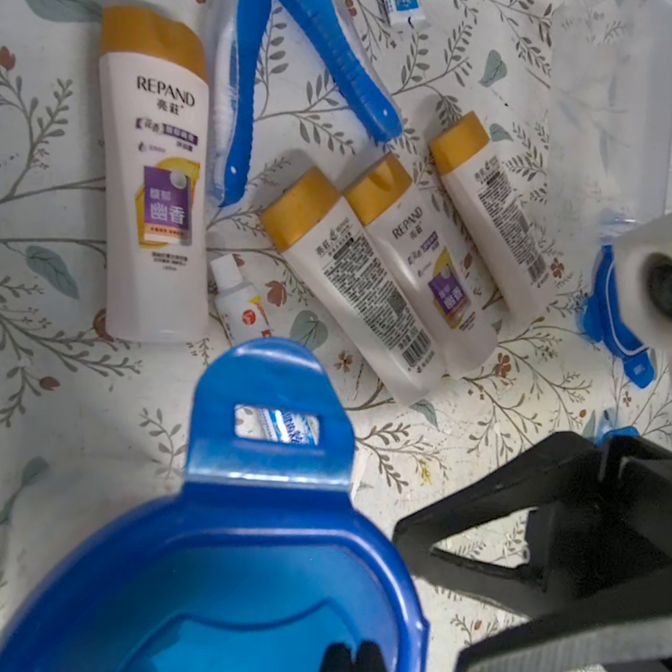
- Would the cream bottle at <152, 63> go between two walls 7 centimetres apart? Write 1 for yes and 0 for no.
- 1
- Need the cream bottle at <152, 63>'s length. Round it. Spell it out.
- twelve centimetres
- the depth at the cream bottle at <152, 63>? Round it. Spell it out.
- twenty centimetres
